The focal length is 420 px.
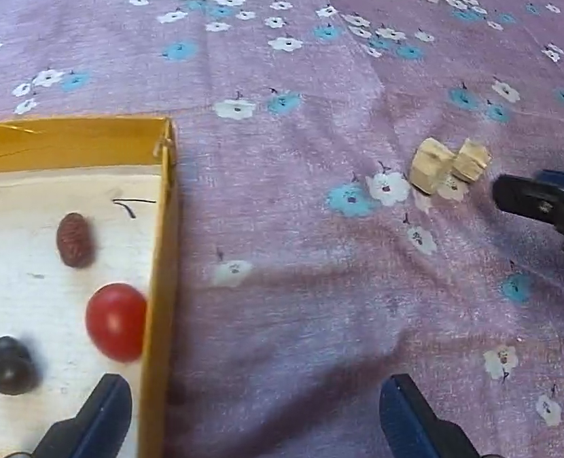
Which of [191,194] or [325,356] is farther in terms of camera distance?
[191,194]

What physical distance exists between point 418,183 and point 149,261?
15.1cm

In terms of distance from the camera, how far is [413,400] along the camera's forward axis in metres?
0.10

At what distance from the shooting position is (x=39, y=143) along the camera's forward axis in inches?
7.86

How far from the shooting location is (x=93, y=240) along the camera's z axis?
19.8cm

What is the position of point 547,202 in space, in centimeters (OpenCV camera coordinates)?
(12.1, -1.5, 16.3)

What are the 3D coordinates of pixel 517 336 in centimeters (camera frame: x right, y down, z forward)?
(12.3, 5.2, 18.6)

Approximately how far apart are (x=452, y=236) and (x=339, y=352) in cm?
9.4

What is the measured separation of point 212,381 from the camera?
0.543 feet

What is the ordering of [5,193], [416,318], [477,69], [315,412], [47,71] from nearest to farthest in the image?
[315,412] → [416,318] → [5,193] → [47,71] → [477,69]

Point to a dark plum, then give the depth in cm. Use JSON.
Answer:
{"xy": [8, 365], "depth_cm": 14.0}

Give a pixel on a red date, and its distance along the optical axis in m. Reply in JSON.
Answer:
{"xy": [75, 241], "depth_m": 0.182}

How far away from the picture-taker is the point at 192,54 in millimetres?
298

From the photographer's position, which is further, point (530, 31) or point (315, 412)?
point (530, 31)

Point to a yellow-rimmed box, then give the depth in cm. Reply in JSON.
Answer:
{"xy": [161, 236], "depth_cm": 16.0}

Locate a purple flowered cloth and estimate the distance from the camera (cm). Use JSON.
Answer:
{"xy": [328, 223], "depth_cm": 21.5}

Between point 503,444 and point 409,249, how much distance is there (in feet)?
0.36

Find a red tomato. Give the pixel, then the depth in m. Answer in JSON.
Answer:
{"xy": [115, 321], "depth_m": 0.152}

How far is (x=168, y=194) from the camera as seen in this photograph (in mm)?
175

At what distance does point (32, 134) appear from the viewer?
195mm

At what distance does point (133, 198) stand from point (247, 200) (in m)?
0.06

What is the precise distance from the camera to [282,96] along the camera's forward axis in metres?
0.27
